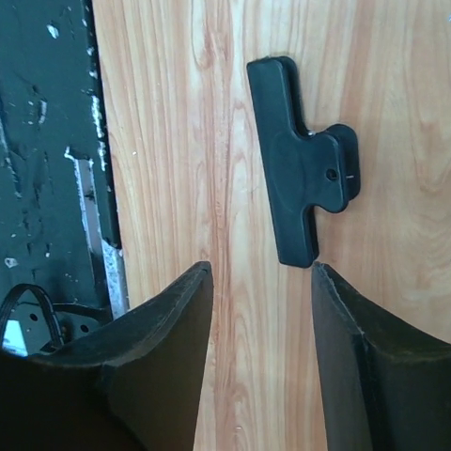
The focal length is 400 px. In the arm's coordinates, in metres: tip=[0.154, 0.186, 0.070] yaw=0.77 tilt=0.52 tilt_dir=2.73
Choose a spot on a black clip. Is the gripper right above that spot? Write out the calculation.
Black clip: pixel (310, 160)
Going straight down, the gripper lands at: (274, 215)
Offset right in the image ≈ 0.018 m
Offset up in the image ≈ 0.031 m
Image right, in the arm's axes = (cos(yaw), sin(yaw)) = (cos(0.77), sin(0.77)) = (0.718, 0.696)
Image up, in the arm's axes = (-sin(yaw), cos(yaw)) = (-0.696, 0.718)
Move = offset right · image right + offset up · image up = 0.018 · (0.718, 0.696) + 0.031 · (-0.696, 0.718) = (-0.009, 0.035) m
New position = tip + move = (0.154, 0.186) + (-0.009, 0.035) = (0.145, 0.221) m
Distance to move = √((-0.009)² + 0.035²) = 0.036 m
Lined up (within 0.02 m)? 0.036 ≥ 0.02, so no
